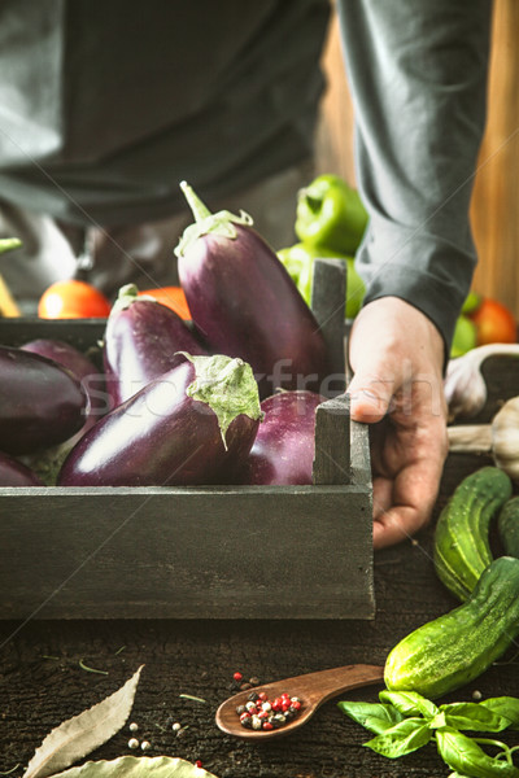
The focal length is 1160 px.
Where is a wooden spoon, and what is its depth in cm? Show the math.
Pixel: (302, 691)
Endpoints: (218, 725), (383, 668)
Size in the image = sqrt((383 - 218)**2 + (725 - 668)**2) = 175 px
True size ~ 10.4 cm
Distance = focal length * true size / size in the image = 1160 * 10.4 / 175 = 68.9 cm
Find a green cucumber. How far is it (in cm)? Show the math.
Pixel: (469, 529)
Endpoints: (449, 590), (489, 466)
Size in the image = sqrt((489 - 449)**2 + (590 - 466)**2) = 130 px
True size ~ 8.8 cm
Distance = focal length * true size / size in the image = 1160 * 8.8 / 130 = 78.5 cm
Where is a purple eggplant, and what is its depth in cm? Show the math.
Pixel: (248, 301)
Endpoints: (181, 184), (313, 389)
Size in the image = sqrt((313 - 181)**2 + (389 - 184)**2) = 244 px
True size ~ 17.8 cm
Distance = focal length * true size / size in the image = 1160 * 17.8 / 244 = 84.6 cm
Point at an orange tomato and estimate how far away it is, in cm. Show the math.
Pixel: (73, 301)
Endpoints: (39, 301), (109, 302)
Size in the image = sqrt((109 - 39)**2 + (302 - 301)**2) = 70 px
True size ~ 7.5 cm
Distance = focal length * true size / size in the image = 1160 * 7.5 / 70 = 124.3 cm
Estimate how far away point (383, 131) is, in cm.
106.9
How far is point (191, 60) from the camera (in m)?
1.388
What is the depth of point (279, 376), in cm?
84.6
